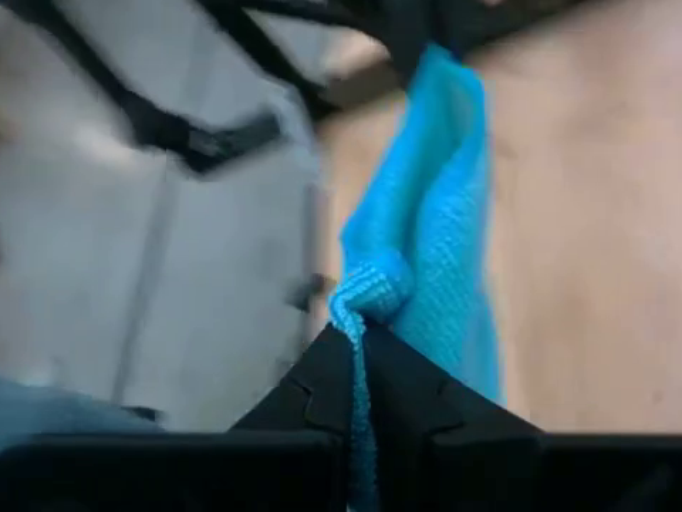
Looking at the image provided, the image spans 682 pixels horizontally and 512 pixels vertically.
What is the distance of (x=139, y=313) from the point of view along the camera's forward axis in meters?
2.343

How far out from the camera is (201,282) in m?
2.163

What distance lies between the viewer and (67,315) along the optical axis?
2.746 m

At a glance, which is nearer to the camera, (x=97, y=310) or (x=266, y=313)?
(x=266, y=313)

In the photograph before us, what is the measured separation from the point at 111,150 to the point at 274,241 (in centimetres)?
208.0

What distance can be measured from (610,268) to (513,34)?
0.309 metres

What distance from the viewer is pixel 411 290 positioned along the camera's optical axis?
0.361 ft

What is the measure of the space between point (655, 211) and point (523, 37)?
0.263 m

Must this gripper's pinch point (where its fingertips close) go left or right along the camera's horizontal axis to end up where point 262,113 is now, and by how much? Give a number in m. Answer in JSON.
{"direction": "left", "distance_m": 0.133}

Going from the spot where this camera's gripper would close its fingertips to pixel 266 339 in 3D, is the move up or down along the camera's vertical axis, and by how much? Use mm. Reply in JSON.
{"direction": "down", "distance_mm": 308}

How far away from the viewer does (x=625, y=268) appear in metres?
0.400

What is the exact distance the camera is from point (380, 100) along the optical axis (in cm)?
63.9

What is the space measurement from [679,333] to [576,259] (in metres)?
0.093

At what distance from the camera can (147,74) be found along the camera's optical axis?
3.338 metres

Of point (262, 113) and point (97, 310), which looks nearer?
point (262, 113)

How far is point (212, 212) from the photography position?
234.0 cm

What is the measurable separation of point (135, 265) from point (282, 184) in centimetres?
106.0

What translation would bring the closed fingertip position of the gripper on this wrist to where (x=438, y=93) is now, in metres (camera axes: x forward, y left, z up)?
(0.037, -0.028, 0.070)

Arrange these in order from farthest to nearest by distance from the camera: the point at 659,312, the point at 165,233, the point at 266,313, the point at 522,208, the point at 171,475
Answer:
the point at 165,233
the point at 266,313
the point at 522,208
the point at 659,312
the point at 171,475

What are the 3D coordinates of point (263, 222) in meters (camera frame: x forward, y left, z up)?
(2.094, 0.358, 0.153)

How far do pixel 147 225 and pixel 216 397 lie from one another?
4.257 feet

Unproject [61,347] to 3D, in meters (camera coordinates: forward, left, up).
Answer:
(2.634, 1.680, -0.551)

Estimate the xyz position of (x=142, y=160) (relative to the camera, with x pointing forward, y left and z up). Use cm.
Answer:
(301.6, 134.0, 64.8)

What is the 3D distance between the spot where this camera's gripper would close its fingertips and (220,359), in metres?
1.892

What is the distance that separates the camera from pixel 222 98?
258.6 cm

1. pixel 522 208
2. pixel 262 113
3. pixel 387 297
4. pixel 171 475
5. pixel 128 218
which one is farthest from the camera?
pixel 128 218

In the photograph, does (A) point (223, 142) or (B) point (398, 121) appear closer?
(B) point (398, 121)
